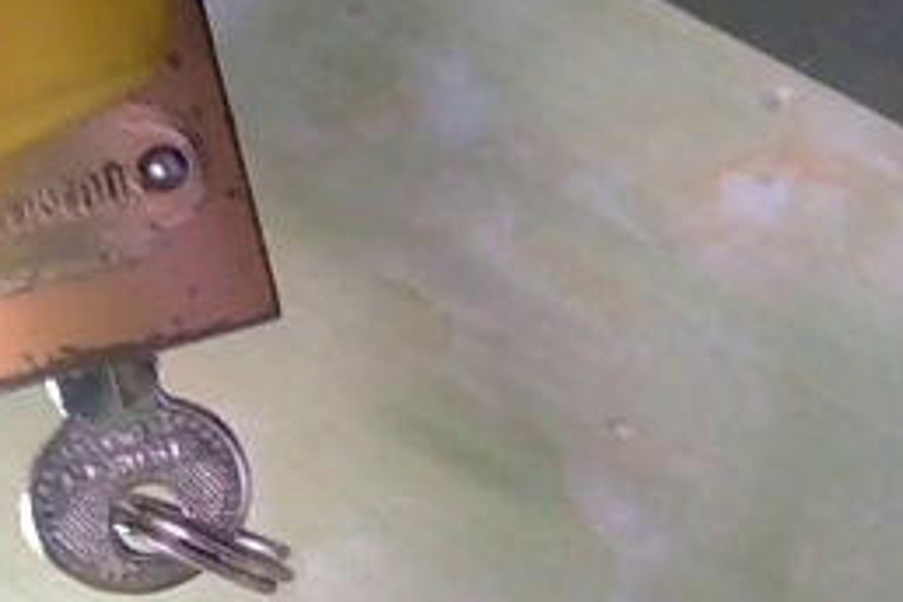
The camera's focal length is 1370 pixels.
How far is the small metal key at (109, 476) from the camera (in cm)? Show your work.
Physical size ~ 1.6 cm
Edge pixels: (28, 479), (249, 472)
Size in the image = sqrt((249 - 28)**2 + (479 - 472)**2) = 221 px
Depth = focal length * physical size / size in the image = 1370 * 1.6 / 221 = 9.9 cm
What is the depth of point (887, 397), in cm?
12.5
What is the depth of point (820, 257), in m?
0.129
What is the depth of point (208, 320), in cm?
9.4
